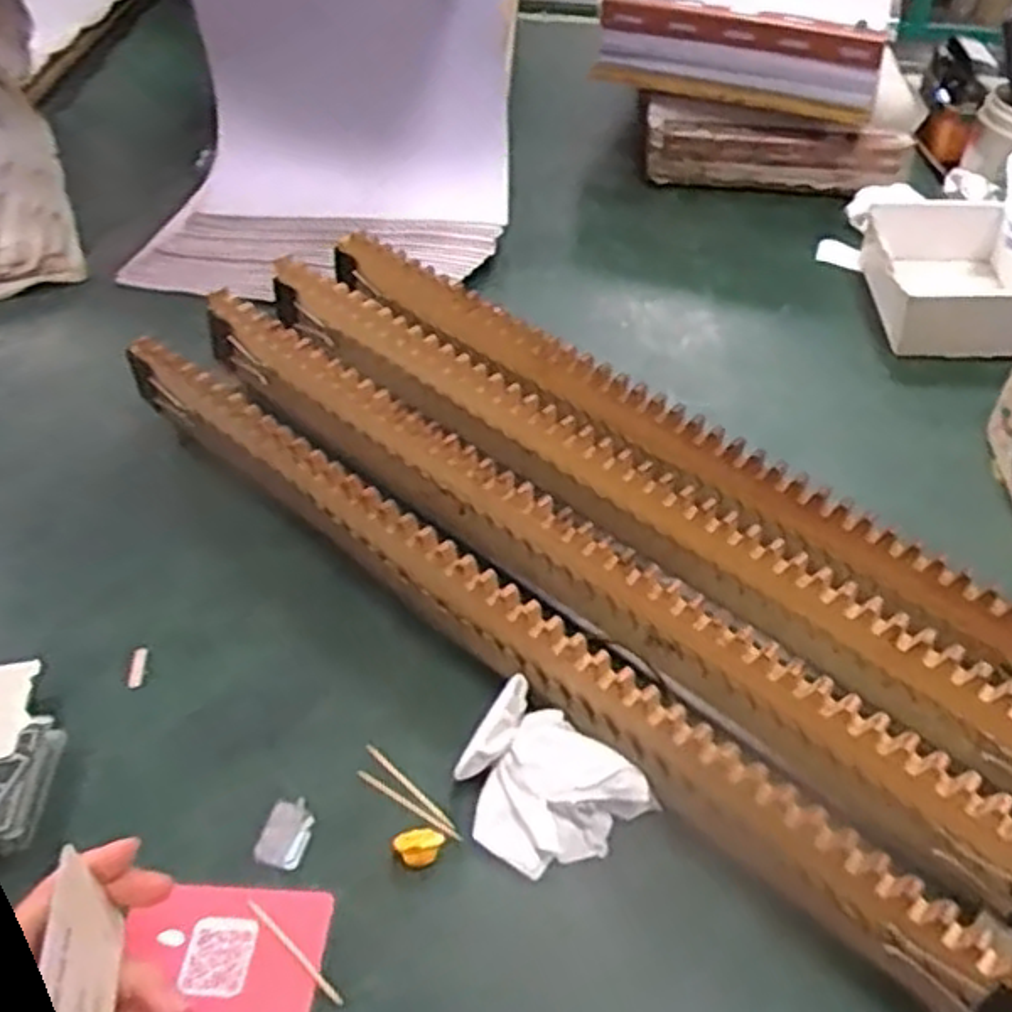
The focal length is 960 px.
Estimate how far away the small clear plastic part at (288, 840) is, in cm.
44.5
